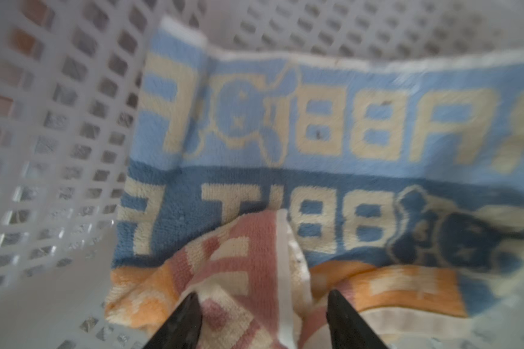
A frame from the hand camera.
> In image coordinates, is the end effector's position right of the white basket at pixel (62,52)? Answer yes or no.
Yes
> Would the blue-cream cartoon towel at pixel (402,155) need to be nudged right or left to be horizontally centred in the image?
Left
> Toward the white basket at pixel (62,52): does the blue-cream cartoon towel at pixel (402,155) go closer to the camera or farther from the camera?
Closer
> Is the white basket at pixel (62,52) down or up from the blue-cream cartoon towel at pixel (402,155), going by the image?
Up
